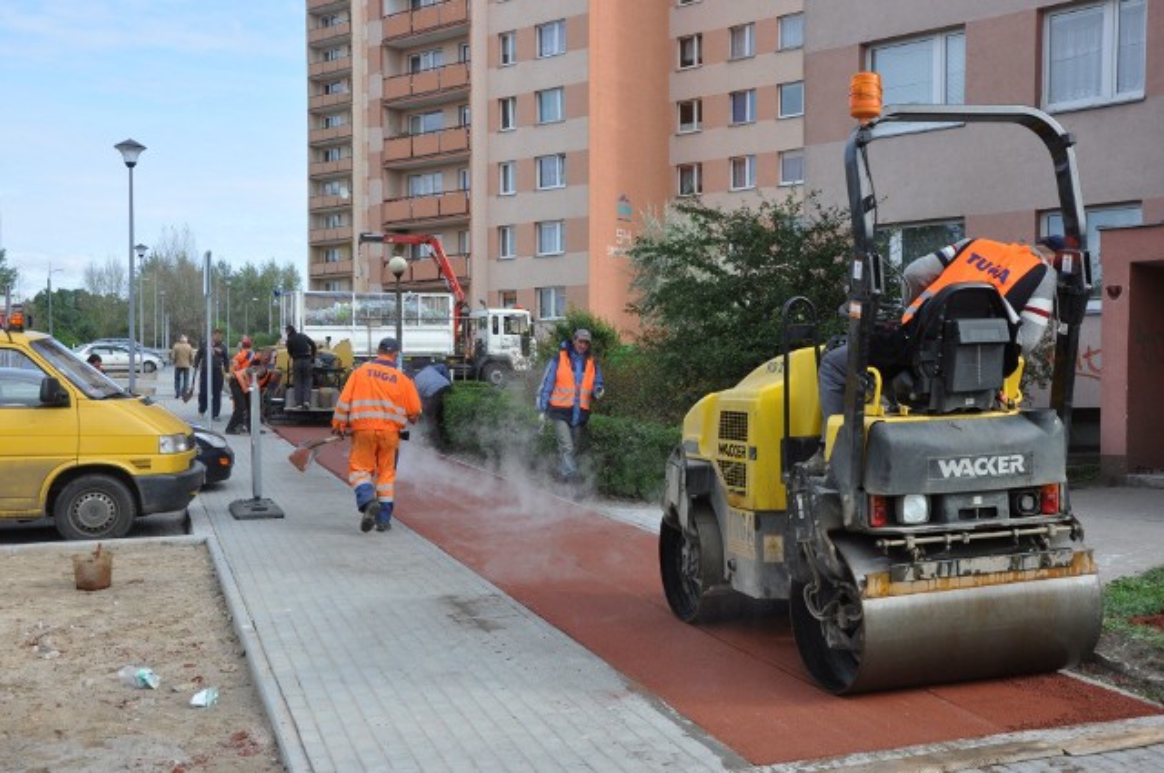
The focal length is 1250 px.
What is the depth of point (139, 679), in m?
6.461
